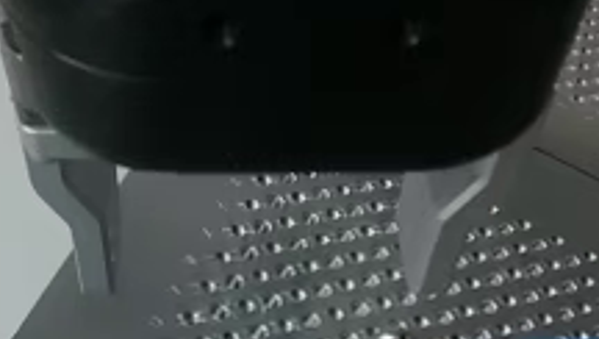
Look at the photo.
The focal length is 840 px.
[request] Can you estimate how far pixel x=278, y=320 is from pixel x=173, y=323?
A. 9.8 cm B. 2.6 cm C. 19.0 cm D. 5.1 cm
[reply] D.
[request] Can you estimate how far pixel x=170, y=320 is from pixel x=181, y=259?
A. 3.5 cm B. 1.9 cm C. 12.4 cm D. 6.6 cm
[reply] A.
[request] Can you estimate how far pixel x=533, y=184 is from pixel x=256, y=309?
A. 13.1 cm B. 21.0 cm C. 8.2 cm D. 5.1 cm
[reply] B.
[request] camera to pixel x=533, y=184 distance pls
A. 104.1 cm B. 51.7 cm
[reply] B.
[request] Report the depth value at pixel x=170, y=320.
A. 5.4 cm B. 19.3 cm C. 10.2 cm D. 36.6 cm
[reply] D.
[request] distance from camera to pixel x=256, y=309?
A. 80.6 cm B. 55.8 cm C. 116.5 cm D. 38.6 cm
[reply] D.
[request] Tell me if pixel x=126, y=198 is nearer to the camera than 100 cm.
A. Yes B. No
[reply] A.
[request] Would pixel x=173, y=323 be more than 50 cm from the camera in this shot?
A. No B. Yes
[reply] A.
